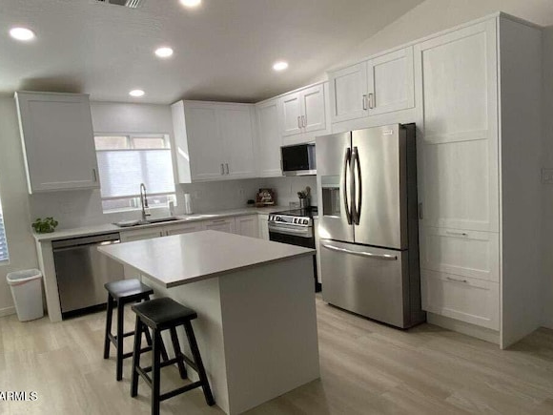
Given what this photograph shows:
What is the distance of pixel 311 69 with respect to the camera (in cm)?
478

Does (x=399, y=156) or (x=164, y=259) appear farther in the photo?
(x=399, y=156)

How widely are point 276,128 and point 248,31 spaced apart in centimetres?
161

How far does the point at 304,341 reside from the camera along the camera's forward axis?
8.29 feet

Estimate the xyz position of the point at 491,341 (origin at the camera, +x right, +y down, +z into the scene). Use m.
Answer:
(1.62, 1.01, 2.93)

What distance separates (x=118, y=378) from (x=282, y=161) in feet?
10.2

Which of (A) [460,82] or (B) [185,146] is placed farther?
(B) [185,146]

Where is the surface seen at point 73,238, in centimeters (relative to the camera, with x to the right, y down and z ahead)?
(-212, 33, 400)

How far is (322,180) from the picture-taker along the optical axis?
383 centimetres

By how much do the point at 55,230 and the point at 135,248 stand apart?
202 centimetres

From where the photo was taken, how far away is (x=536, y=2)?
2.96 meters

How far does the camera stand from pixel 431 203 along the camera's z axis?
10.3ft

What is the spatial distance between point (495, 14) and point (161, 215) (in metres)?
4.18

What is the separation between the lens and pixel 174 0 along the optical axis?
9.48 feet

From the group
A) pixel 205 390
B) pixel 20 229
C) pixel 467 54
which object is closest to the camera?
pixel 205 390

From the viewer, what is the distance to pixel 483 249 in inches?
112

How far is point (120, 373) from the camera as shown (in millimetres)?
2741

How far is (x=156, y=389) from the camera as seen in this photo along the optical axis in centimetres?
218

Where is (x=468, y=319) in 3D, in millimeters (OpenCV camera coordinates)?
(1480, 860, 2995)

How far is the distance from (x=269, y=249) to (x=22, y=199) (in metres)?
3.28

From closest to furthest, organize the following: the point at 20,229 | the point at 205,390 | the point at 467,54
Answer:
the point at 205,390
the point at 467,54
the point at 20,229

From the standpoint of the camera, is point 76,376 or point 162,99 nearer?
point 76,376

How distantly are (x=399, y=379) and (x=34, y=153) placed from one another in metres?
3.99
